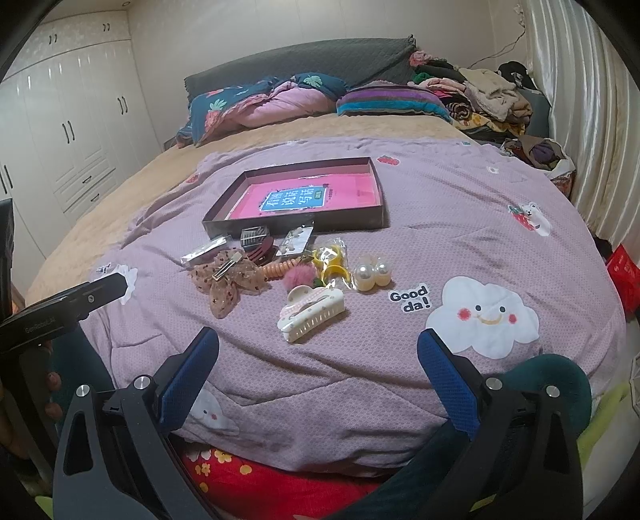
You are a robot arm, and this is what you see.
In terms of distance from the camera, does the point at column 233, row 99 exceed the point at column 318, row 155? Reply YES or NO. YES.
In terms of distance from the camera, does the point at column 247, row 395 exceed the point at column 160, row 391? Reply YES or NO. YES.
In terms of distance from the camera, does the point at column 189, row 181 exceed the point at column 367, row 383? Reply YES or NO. YES.
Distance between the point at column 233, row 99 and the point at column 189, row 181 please ~35.7 inches.
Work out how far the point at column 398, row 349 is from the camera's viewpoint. ~8.7 inches.
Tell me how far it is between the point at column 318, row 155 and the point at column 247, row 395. ~23.9 inches.
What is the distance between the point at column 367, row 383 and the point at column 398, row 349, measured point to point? ~1.8 inches.
